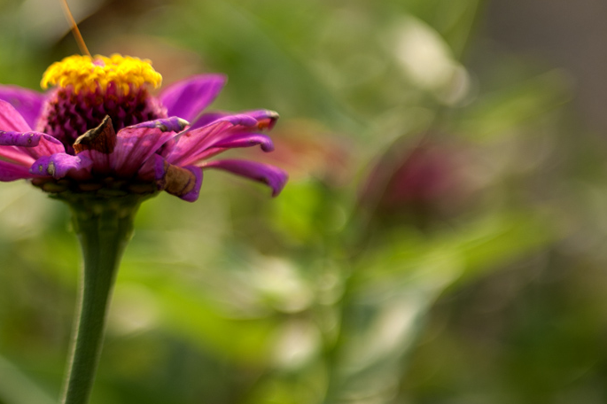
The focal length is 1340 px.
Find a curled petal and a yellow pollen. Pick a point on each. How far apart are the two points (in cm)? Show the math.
Curled petal: at (214, 138), depth ~ 28.0 cm
Yellow pollen: at (101, 73), depth ~ 30.2 cm
Gap in the image plane ~ 2.9 cm
Depth gap = 30.2 - 28.0 = 2.2 cm
Total distance = sqrt(gap in the image plane**2 + depth gap**2) = sqrt(2.9**2 + 2.2**2) = 3.6 cm
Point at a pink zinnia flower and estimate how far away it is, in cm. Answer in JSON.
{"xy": [98, 132], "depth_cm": 26.7}
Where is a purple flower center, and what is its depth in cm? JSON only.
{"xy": [95, 109], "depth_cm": 30.0}
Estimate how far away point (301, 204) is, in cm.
37.1
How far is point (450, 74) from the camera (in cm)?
38.2
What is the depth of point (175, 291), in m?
0.382
